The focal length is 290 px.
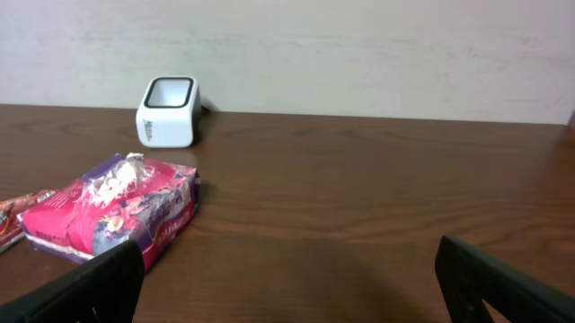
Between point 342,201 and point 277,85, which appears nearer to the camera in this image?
point 342,201

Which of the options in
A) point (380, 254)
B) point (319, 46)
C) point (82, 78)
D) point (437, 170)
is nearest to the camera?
point (380, 254)

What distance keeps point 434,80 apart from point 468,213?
31.3 centimetres

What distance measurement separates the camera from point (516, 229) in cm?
33.5

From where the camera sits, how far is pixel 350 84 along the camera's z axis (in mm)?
578

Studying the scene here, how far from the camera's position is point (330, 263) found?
29.0 centimetres

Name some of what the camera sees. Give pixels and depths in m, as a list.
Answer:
- scanner [168, 111]: 0.454 m
- pink packet [113, 208]: 0.265 m
- pale wall [360, 45]: 0.539 m

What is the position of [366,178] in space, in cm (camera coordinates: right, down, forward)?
(11.6, 2.5, 41.8)

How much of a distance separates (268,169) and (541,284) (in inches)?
14.89

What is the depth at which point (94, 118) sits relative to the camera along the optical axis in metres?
0.579

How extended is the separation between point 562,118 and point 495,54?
0.221 m

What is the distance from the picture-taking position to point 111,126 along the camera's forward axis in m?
0.548

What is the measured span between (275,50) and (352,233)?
378mm

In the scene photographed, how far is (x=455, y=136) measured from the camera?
53.7 cm

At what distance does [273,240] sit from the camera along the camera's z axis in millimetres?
315

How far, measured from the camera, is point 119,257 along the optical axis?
0.275 ft

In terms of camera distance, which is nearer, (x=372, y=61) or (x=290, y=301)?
(x=290, y=301)

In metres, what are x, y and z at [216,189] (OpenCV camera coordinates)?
(-0.092, 0.039, 0.389)
